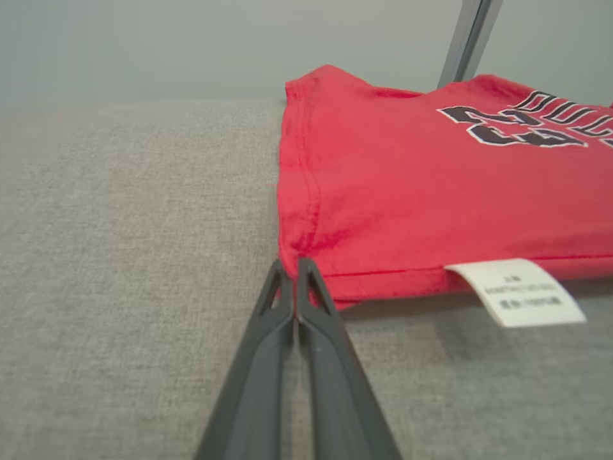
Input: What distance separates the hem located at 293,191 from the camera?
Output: 14.8 cm
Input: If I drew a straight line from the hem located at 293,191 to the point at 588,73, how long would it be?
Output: 72.0 cm
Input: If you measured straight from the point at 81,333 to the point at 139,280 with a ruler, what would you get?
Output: 2.8 cm
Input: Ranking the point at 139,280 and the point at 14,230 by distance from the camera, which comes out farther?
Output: The point at 14,230
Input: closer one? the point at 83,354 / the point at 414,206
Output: The point at 83,354
